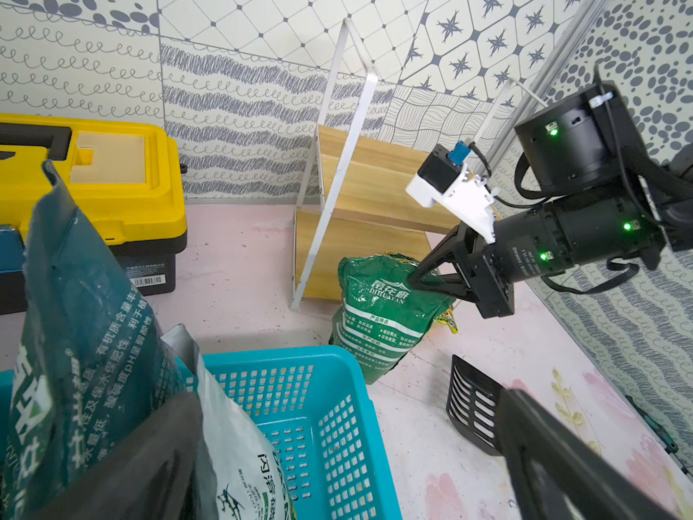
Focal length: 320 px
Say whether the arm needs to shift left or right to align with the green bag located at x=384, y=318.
right
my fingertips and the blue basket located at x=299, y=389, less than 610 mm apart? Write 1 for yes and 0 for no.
1
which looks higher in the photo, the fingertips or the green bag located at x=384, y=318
the green bag located at x=384, y=318
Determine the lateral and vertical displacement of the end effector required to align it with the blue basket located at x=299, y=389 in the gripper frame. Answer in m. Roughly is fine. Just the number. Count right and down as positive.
-0.06, 0.25
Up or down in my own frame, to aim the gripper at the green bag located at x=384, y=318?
down
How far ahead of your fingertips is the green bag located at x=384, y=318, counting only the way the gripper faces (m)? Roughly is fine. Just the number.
0.22
